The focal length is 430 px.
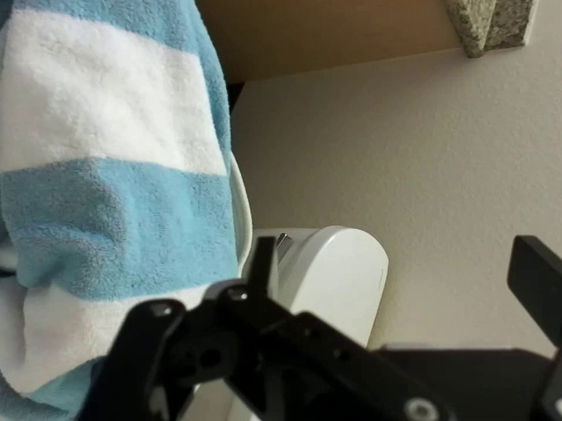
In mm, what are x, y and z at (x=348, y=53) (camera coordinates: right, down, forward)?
(162, -379, 1027)

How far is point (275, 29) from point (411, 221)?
1.971 feet

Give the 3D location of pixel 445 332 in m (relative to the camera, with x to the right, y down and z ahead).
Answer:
(0.245, 0.183, 0.619)

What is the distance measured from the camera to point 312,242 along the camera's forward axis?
0.63 m

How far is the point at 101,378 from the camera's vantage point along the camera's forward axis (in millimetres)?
88

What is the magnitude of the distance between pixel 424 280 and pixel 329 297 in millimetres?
175

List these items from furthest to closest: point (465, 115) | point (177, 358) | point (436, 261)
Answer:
point (465, 115) → point (436, 261) → point (177, 358)

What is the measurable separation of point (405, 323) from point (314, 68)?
0.75 meters

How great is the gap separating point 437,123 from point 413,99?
105 mm

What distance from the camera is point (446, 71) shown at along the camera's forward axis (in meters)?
0.87

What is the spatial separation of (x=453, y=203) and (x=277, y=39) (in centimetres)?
63.6

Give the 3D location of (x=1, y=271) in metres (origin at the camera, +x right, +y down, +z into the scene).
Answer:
(-0.233, 0.051, 0.381)

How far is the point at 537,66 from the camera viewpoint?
2.399 ft

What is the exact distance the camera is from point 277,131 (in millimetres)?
1179

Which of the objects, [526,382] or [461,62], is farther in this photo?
[461,62]

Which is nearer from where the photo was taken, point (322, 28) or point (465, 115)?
point (465, 115)

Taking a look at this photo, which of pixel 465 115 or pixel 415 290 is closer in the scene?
pixel 415 290

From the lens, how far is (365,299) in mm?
674

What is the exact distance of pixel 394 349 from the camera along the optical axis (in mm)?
99

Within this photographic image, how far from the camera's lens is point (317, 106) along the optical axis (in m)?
1.12

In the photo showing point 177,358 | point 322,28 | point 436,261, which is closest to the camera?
point 177,358

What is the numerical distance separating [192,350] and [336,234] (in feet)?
1.75

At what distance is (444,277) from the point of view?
0.66 metres
